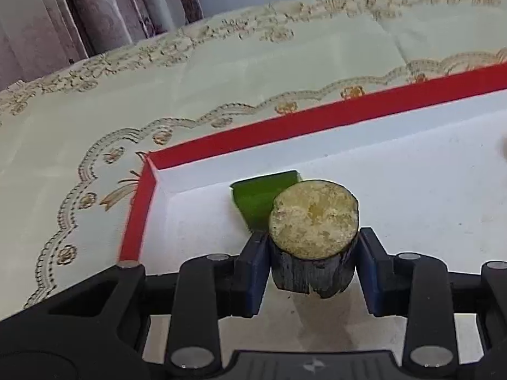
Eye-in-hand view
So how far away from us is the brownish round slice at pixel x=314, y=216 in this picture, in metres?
0.137
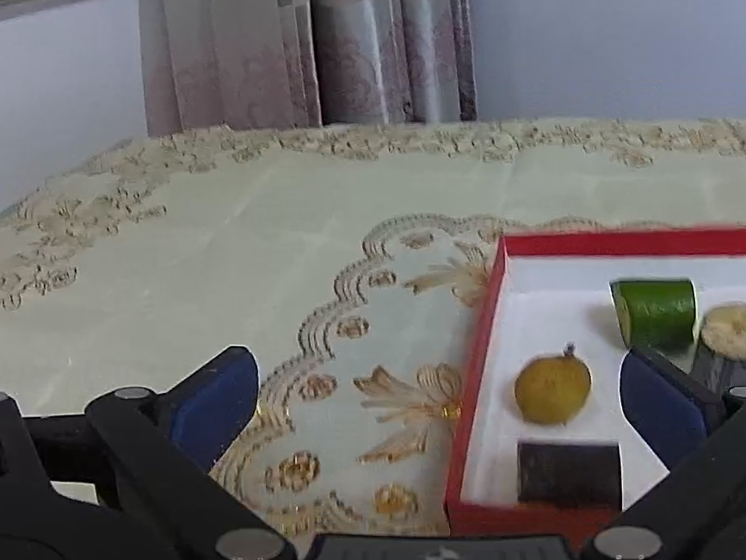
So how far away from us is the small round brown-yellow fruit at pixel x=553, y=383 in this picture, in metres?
0.242
